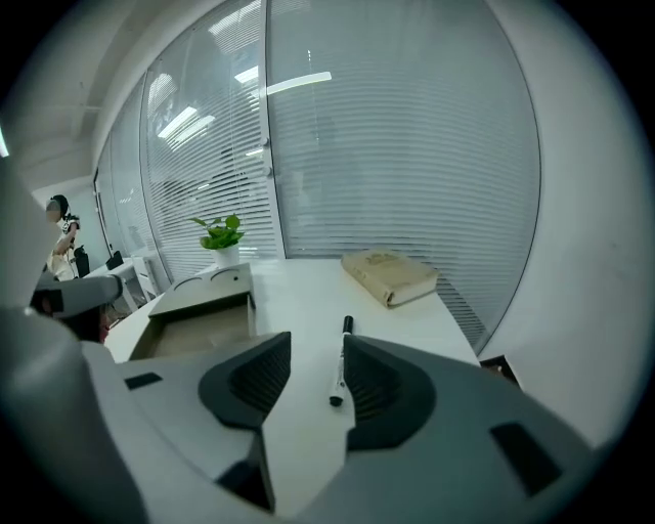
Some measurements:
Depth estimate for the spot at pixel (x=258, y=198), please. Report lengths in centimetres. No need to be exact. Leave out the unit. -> 53
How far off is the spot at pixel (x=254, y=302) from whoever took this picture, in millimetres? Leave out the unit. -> 316
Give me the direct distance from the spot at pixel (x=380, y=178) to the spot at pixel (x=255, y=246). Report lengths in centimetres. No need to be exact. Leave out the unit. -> 53
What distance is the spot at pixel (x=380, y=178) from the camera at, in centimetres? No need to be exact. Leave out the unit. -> 43
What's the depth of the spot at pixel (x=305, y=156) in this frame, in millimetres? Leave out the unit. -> 447
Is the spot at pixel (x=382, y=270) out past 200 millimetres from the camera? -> yes
